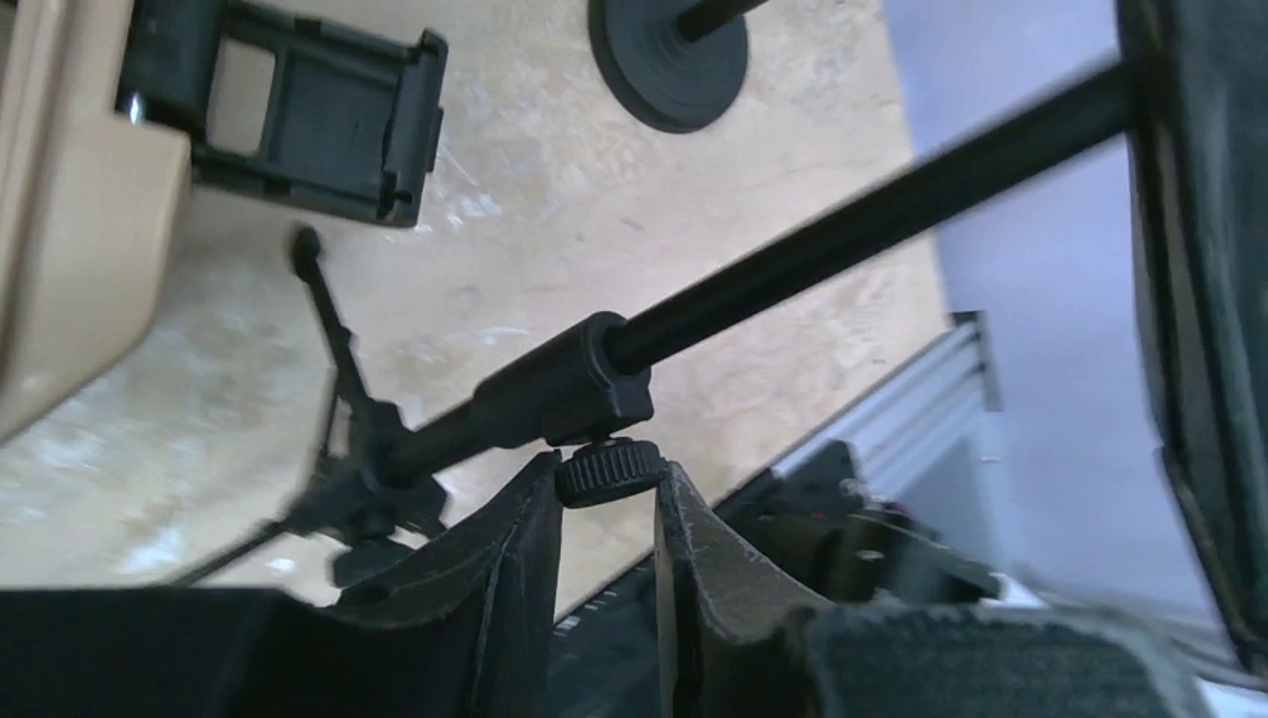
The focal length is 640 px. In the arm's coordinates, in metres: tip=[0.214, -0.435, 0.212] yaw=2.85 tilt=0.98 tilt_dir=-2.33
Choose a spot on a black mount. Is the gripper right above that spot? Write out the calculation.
Black mount: pixel (341, 163)
Going straight down, the gripper lands at: (400, 410)
Error right in the picture ≈ -0.048 m
Error up in the picture ≈ 0.076 m
Picture right, in the arm's axes = (cos(yaw), sin(yaw)) = (cos(2.85), sin(2.85)) = (-0.958, 0.287)
Picture up, in the arm's axes = (-sin(yaw), cos(yaw)) = (-0.287, -0.958)
Move = error right · picture right + error up · picture up = -0.048 · (-0.958, 0.287) + 0.076 · (-0.287, -0.958) = (0.024, -0.087) m
New position = tip + move = (0.214, -0.435) + (0.024, -0.087) = (0.238, -0.522) m
Length of the move = √(0.024² + (-0.087)²) = 0.090 m
Lined up (within 0.02 m)? 0.090 ≥ 0.02, so no
